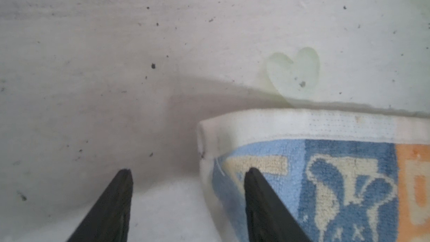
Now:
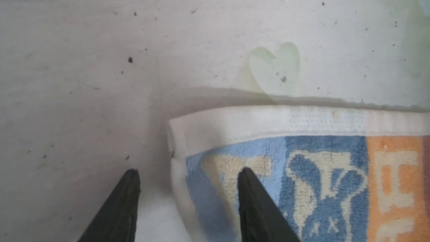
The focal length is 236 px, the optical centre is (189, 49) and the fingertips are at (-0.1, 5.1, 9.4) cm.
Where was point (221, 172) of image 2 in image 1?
[238, 171]
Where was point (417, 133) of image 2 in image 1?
out of view
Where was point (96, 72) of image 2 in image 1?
[123, 77]
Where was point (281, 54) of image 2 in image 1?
[300, 59]
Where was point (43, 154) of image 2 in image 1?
[79, 148]
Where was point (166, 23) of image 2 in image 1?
[186, 31]
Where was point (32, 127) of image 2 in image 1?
[70, 125]
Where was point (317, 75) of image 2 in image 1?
[338, 80]
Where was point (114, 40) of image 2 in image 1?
[139, 48]
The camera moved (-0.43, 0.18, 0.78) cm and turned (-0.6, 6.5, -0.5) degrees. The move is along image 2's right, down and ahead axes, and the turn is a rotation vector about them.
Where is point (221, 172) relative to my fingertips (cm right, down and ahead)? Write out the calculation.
Same point in image 1: (238, 171)
Lens distortion: small, but non-square pixels can throw off triangulation
Depth ≈ 10.9 cm
Right of the camera ≈ 1.5 cm
Down from the camera ≈ 5.3 cm
Offset = (right, down, depth) - fingertips = (1.5, 5.3, 10.9) - (-0.1, 5.1, 9.4) = (1.6, 0.2, 1.5) cm
Would closing now pinch that exact spot? maybe
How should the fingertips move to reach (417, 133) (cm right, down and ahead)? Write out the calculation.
Same point in image 1: out of view, so can't triangulate
Depth ≈ 16.2 cm
Right of the camera ≈ 15.7 cm
Down from the camera ≈ 5.4 cm
Offset = (right, down, depth) - fingertips = (15.7, 5.4, 16.2) - (-0.1, 5.1, 9.4) = (15.8, 0.3, 6.8) cm
Would closing now pinch that exact spot? no
